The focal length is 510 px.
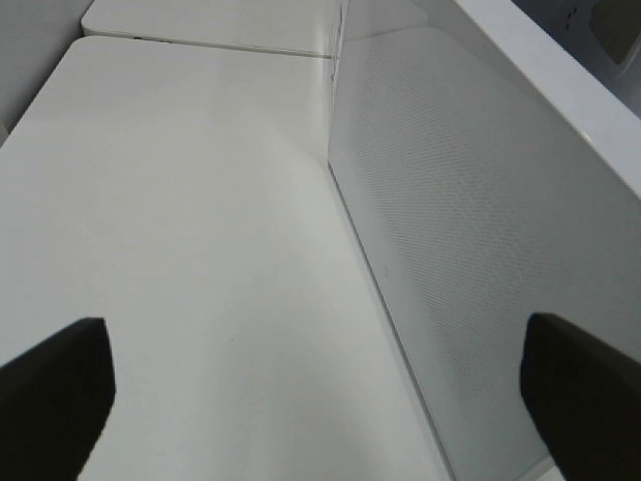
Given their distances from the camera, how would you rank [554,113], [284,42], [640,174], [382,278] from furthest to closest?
[284,42] > [382,278] > [554,113] > [640,174]

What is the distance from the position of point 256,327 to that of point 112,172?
8.80 inches

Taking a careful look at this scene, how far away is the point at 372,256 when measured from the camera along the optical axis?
436 millimetres

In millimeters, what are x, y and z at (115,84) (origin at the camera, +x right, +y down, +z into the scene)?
(-236, -180, 585)

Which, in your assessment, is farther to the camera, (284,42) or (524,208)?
(284,42)

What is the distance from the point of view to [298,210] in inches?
18.73

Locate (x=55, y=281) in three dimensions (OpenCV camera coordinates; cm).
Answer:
(-20.9, 3.2, 40.8)

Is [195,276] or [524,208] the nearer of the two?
[524,208]

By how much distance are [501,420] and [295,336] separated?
0.166 m

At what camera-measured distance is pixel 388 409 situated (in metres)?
0.359

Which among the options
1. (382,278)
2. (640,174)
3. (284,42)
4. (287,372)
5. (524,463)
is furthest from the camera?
(284,42)

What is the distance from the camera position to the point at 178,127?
54.2cm

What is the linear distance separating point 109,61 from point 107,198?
235 millimetres

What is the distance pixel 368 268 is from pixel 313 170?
131mm

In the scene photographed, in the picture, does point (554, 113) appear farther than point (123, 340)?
No

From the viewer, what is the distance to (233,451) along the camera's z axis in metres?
0.334

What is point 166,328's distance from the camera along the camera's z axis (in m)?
0.388

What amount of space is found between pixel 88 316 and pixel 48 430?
0.321 m

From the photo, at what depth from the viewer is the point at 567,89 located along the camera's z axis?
0.203 meters

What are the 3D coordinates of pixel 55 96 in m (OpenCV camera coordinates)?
(-0.292, -0.158, 0.561)

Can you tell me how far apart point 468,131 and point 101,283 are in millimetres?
305

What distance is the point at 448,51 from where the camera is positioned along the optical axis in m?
0.265

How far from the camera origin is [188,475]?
0.324m
